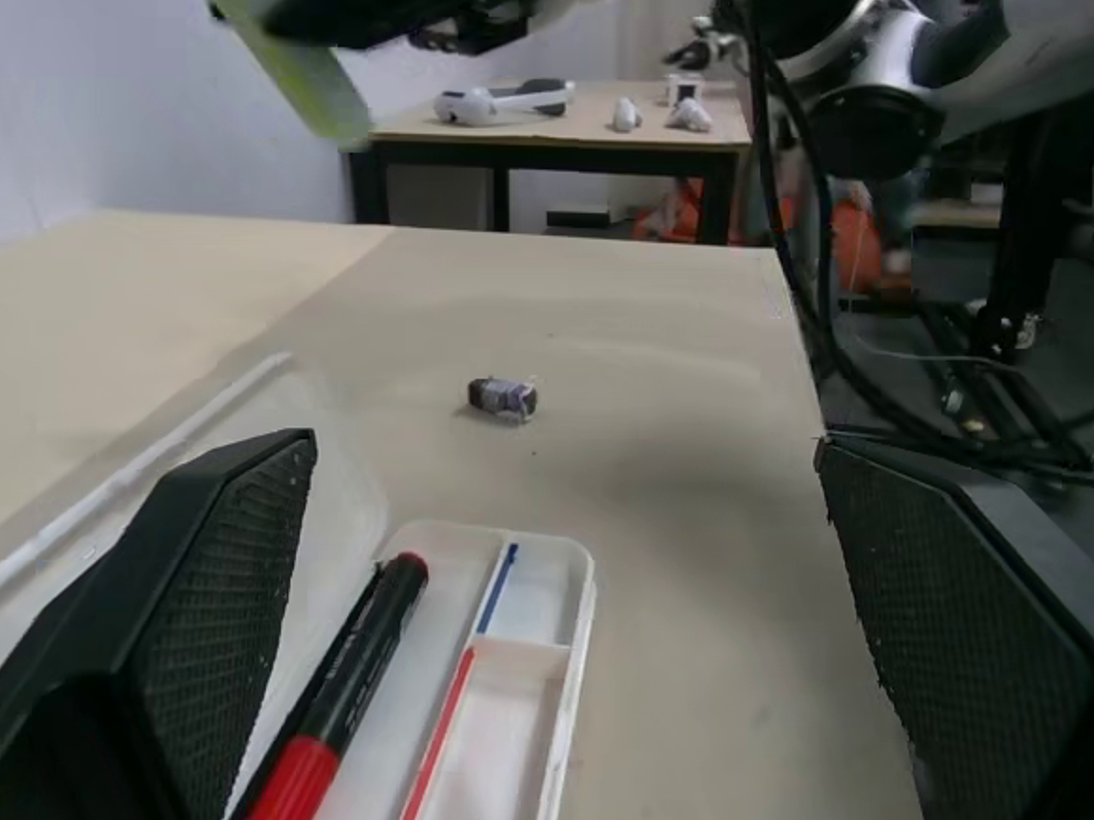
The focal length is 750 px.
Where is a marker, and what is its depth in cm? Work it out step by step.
Location: (312, 758)
Opposite edges: (316, 700), (360, 721)
Size in pixels = sqrt((360 - 316)^2 + (721 - 700)^2) = 49 px
Physical size: about 1.5 cm
Distance = focal length * physical size / size in pixels = 750 * 1.5 / 49 = 23.0 cm
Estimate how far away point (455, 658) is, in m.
0.263
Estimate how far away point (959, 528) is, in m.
0.072
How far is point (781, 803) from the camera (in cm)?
21.6
